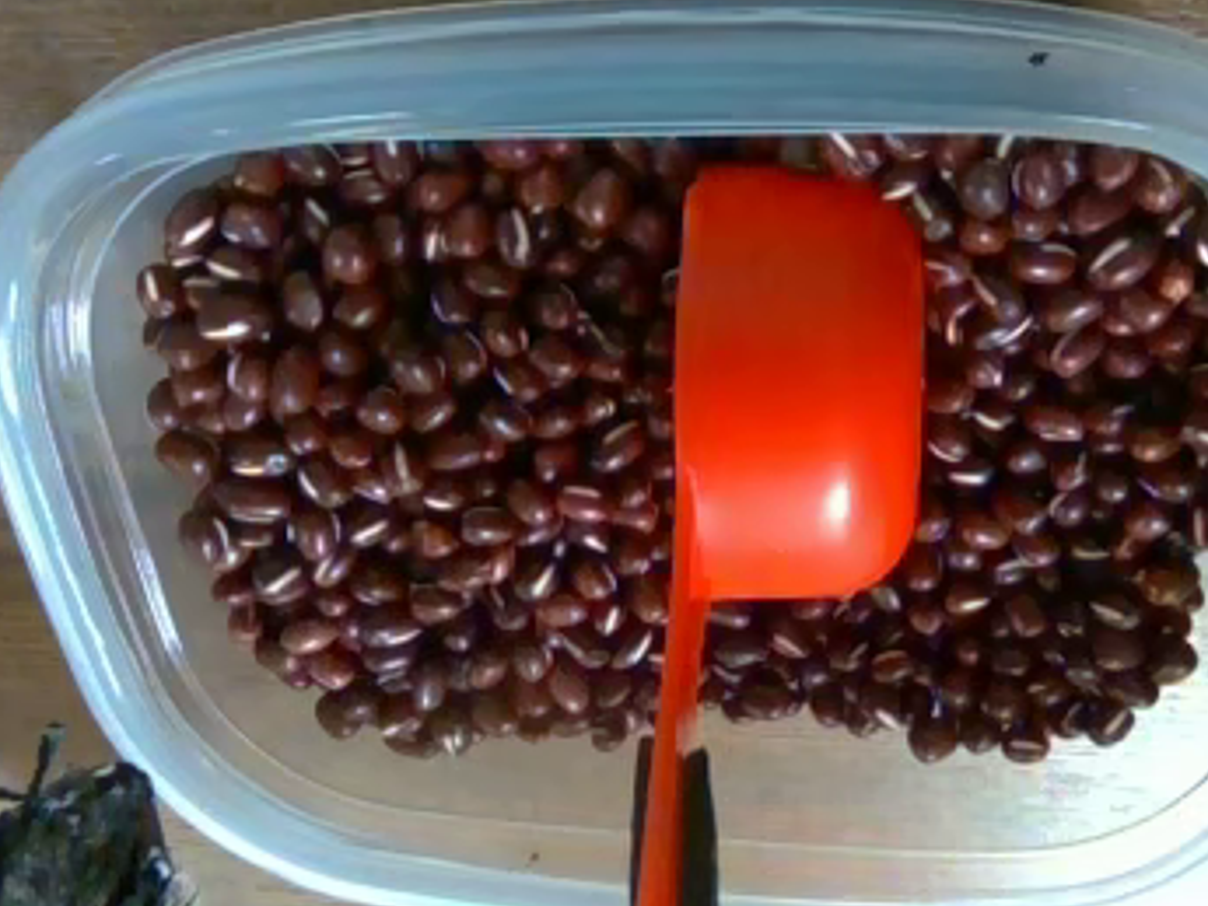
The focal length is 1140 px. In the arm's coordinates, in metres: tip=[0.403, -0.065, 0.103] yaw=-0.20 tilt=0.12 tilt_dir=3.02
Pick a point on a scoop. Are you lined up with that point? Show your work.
Scoop: pixel (796, 274)
Spot straight below the gripper: (768, 544)
Error right in the image ≈ 0.002 m
Error up in the image ≈ 0.031 m
Image right, in the arm's axes = (cos(yaw), sin(yaw)) = (cos(-0.20), sin(-0.20)) = (0.980, -0.199)
Image up, in the arm's axes = (-sin(yaw), cos(yaw)) = (0.199, 0.980)
Move = error right · image right + error up · image up = 0.002 · (0.980, -0.199) + 0.031 · (0.199, 0.980) = (0.008, 0.030) m
New position = tip + move = (0.403, -0.065) + (0.008, 0.030) = (0.411, -0.035) m
Distance to move = √(0.008² + 0.030²) = 0.031 m
Lined up (within 0.02 m)? 0.031 ≥ 0.02, so no
